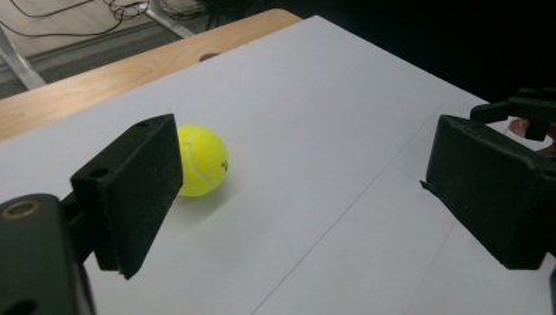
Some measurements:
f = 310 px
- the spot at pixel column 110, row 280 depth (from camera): 0.229 metres
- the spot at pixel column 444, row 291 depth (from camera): 0.263 metres
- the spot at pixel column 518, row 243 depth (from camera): 0.068 metres
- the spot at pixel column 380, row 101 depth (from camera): 0.453 metres
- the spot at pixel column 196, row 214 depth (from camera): 0.279 metres
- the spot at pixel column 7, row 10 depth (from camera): 1.691 metres
